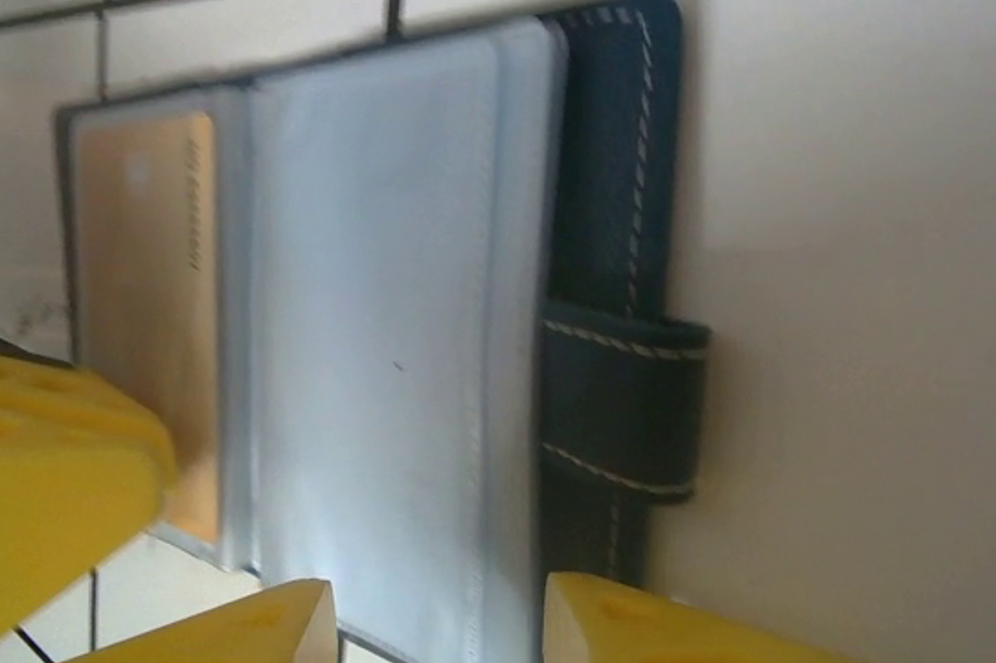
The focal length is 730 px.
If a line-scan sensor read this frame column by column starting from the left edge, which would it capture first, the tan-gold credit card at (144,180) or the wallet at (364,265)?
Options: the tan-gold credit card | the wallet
the tan-gold credit card
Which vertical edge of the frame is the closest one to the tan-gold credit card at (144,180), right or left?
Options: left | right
left
